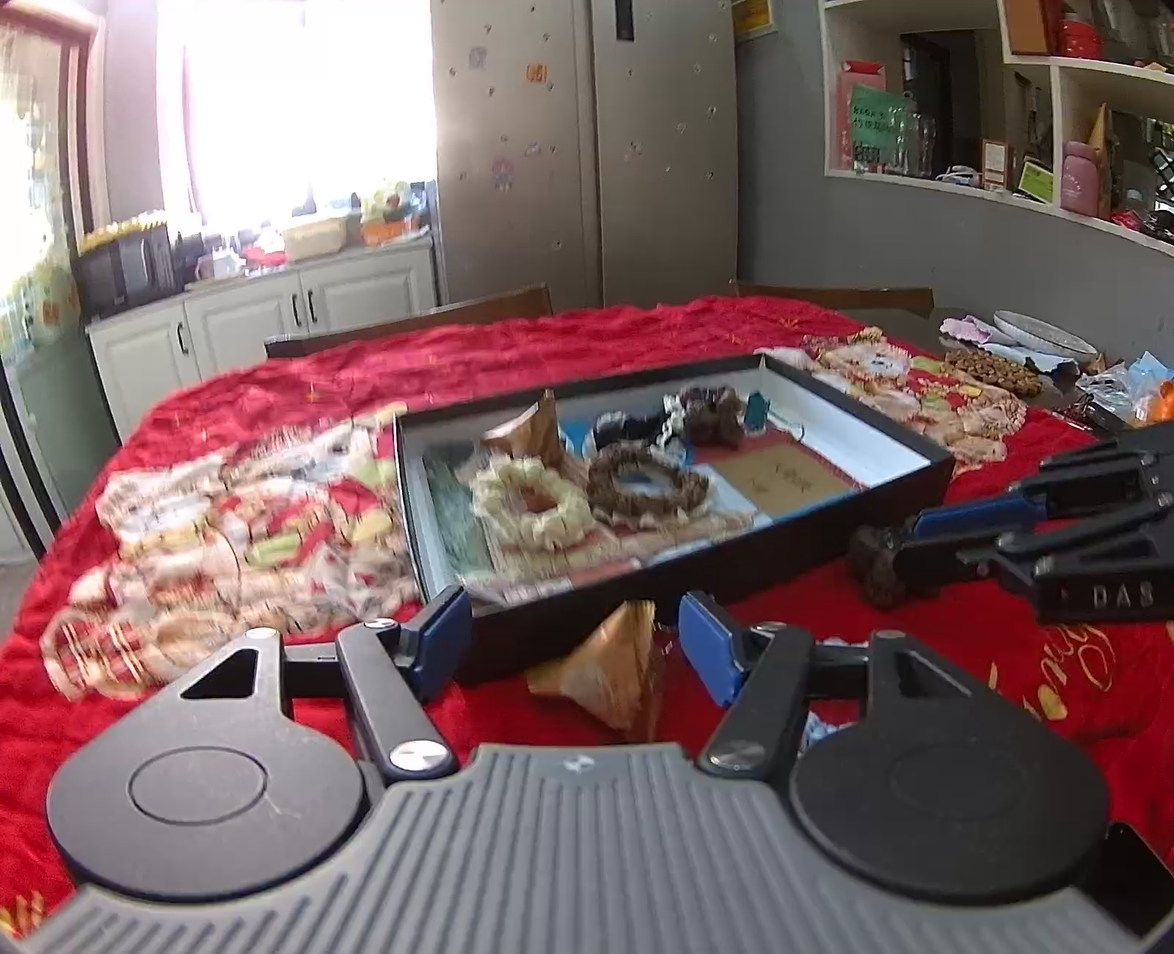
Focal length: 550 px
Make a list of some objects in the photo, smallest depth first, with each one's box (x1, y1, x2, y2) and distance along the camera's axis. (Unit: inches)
cream scrunchie: [471, 457, 595, 551], 11.3 in
brown scrunchie: [587, 444, 709, 517], 12.4 in
black rectangular box: [395, 354, 954, 684], 13.2 in
brown scrunchie: [679, 386, 744, 448], 14.9 in
gray refrigerator: [431, 0, 737, 310], 53.1 in

